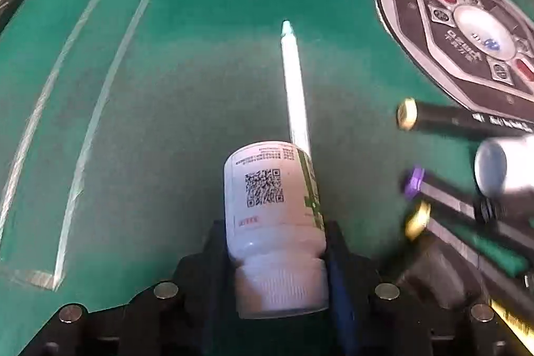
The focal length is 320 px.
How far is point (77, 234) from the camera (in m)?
0.125
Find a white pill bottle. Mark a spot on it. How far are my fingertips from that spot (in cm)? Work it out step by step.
Where the fingertips would meet: pixel (272, 228), depth ≈ 13.1 cm
White pill bottle: pixel (273, 217), depth ≈ 10.2 cm
Ahead = object depth - fingertip depth = 10.2 - 13.1 = -2.9 cm
Right of the fingertips ≈ 0.0 cm
Down from the fingertips ≈ -1.1 cm
Straight-line distance = √(ahead² + right² + down²) = √((-2.9)² + 0.0² + (-1.1)²) = 3.1 cm
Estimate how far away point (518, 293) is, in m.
0.107
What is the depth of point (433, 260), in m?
0.105
